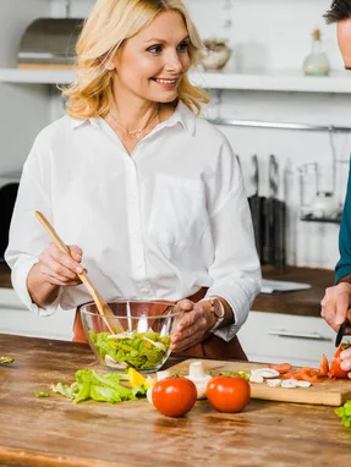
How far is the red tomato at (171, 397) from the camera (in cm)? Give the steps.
Endpoints: (150, 396), (197, 396)
True size ~ 8.8 cm
Apparent size = 197 - 150 = 47 px
Focal length ~ 1120 px
Distance = focal length * true size / apparent size = 1120 * 8.8 / 47 = 209.7 cm
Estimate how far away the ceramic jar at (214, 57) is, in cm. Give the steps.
Endpoints: (216, 38), (216, 71)
True size ~ 13.9 cm
Apparent size = 71 - 38 = 33 px
Distance = focal length * true size / apparent size = 1120 * 13.9 / 33 = 471.8 cm
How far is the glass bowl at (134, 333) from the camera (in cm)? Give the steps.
Endpoints: (80, 316), (176, 316)
True size ~ 20.3 cm
Apparent size = 176 - 80 = 96 px
Distance = focal length * true size / apparent size = 1120 * 20.3 / 96 = 236.8 cm
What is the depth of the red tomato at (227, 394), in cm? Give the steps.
Endpoints: (205, 394), (250, 394)
True size ~ 8.6 cm
Apparent size = 250 - 205 = 45 px
Distance = focal length * true size / apparent size = 1120 * 8.6 / 45 = 214.0 cm
